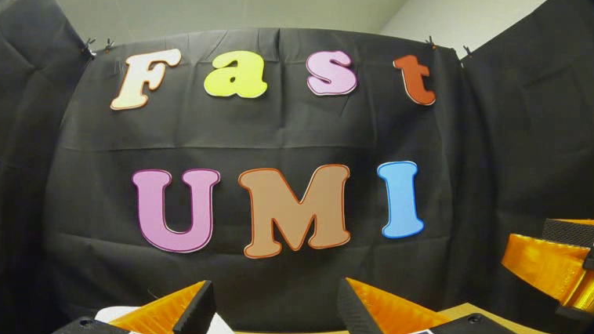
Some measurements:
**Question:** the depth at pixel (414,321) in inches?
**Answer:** 3.1 in

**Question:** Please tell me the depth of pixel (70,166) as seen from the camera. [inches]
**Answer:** 25.0 in

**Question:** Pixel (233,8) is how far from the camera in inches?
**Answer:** 64.8 in

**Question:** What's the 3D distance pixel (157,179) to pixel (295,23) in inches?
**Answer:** 75.0 in

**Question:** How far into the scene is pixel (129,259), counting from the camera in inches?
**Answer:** 24.2 in

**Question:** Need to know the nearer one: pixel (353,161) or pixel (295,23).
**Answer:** Pixel (353,161)

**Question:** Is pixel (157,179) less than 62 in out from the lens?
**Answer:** Yes

